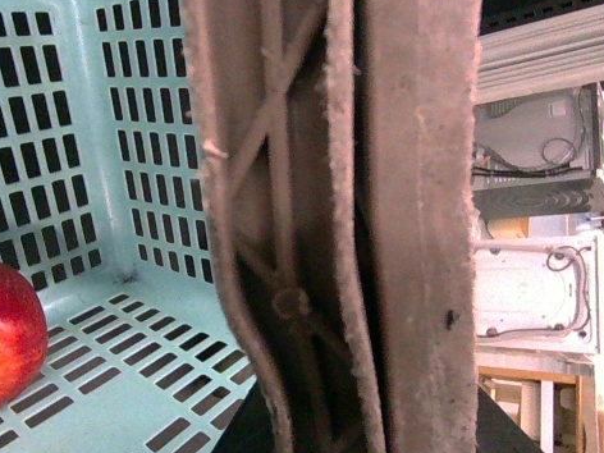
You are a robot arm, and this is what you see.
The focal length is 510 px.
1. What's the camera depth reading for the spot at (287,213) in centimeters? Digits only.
7.6
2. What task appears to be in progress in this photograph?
The gripper appears to be picking up or placing a round red fruit in a basket.
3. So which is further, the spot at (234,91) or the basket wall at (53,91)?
basket wall at (53,91)
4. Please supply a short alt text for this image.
Wrist-camera view of a red fruit in a pale green slotted basket
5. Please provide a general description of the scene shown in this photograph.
A pale green plastic basket with slotted sides and a slotted base occupies the left of the view, with a round red object resembling an apple at the left edge. A worn, brownish-grey ribbed part extends down the centre, close to the camera. On the right, white equipment and cables are visible in the background.
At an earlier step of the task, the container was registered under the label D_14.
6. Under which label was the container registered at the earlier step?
D_14
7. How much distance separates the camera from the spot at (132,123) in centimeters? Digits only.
32.8
